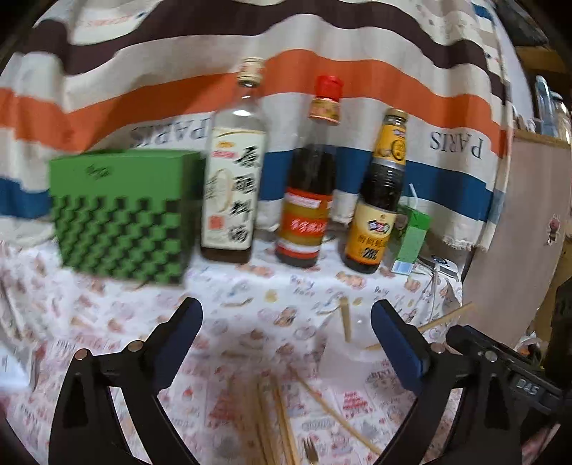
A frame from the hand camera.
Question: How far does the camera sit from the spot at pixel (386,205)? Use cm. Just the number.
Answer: 27.0

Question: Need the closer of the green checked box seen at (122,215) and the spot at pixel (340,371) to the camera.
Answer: green checked box seen at (122,215)

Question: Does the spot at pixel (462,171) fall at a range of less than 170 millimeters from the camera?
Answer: no

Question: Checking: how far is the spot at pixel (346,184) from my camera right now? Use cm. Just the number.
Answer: 29.5

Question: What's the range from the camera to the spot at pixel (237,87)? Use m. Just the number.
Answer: 0.204

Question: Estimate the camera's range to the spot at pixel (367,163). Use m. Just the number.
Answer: 0.277

